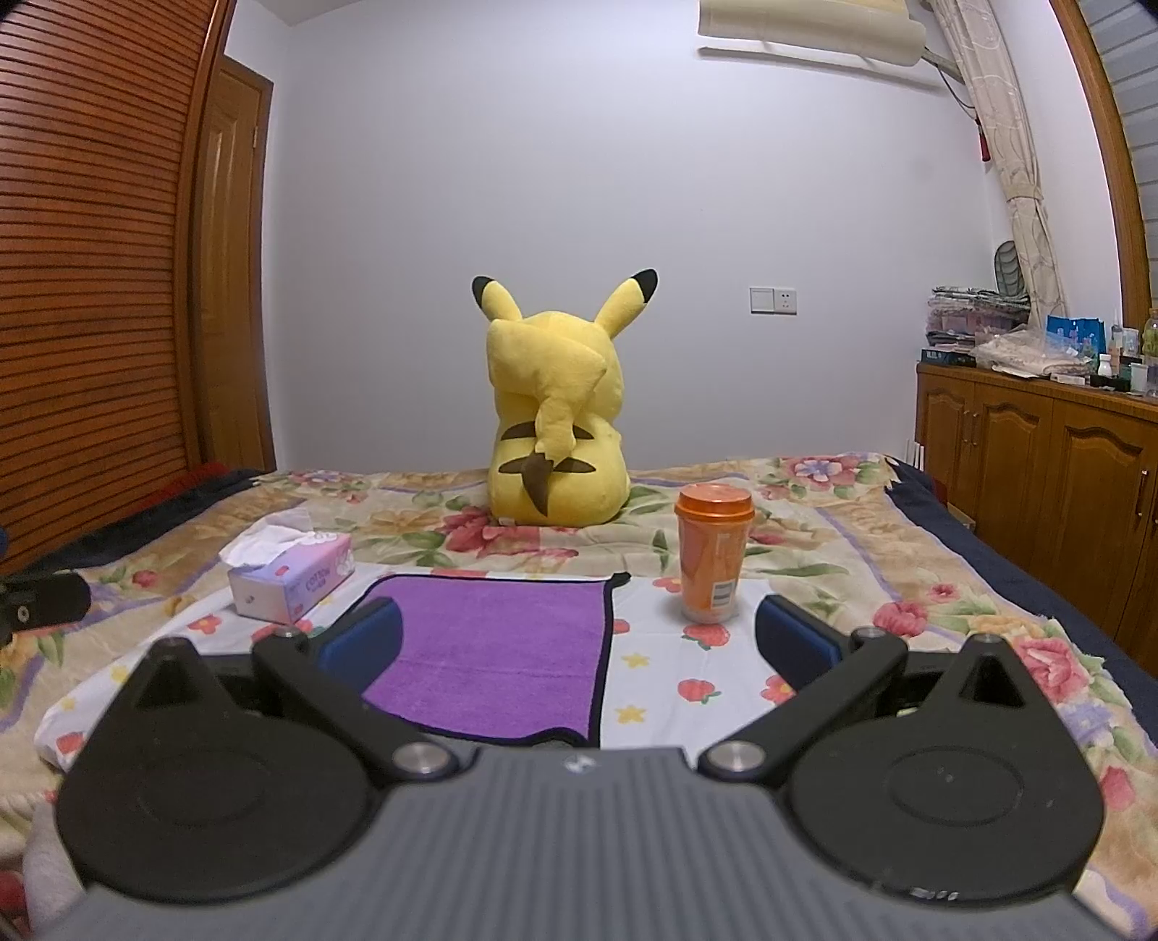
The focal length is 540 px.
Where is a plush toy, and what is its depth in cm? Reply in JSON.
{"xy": [556, 465], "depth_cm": 81.5}
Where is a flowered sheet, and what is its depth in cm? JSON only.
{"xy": [830, 543], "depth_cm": 73.4}
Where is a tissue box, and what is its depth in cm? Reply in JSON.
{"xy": [283, 589], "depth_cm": 49.3}
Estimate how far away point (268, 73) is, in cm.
152.9
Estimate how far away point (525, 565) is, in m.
0.718
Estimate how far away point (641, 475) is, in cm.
109.0
